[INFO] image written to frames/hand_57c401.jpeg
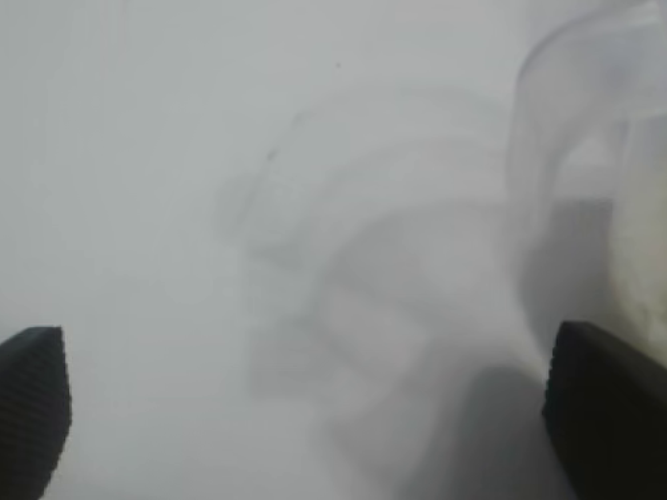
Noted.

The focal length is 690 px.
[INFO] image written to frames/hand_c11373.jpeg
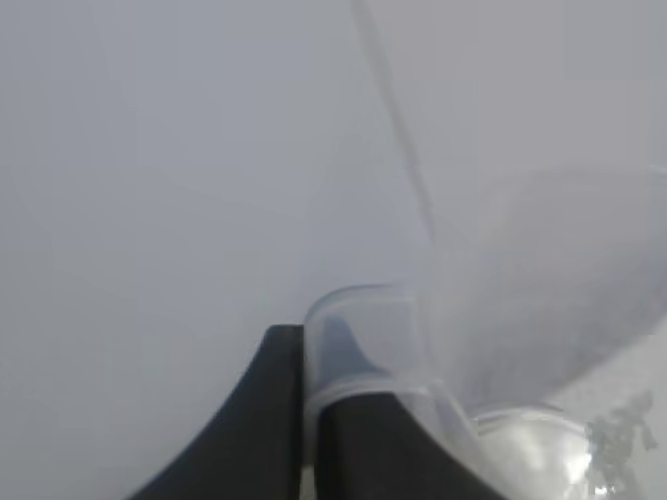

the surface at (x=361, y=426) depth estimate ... 8.7cm
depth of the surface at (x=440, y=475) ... 7.6cm
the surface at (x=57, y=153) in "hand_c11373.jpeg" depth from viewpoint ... 37.9cm
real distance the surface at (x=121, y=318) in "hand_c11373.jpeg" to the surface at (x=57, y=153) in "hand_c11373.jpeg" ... 10.4cm
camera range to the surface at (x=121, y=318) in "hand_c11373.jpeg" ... 41.2cm
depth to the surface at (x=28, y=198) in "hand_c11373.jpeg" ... 37.6cm
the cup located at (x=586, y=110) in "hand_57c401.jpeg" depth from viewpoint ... 18.4cm
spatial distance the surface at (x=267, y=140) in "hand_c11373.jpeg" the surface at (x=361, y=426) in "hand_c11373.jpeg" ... 35.8cm
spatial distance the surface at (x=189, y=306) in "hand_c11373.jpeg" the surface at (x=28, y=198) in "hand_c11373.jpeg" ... 11.3cm
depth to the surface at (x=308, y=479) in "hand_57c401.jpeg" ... 13.7cm
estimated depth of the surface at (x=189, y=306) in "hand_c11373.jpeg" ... 42.5cm
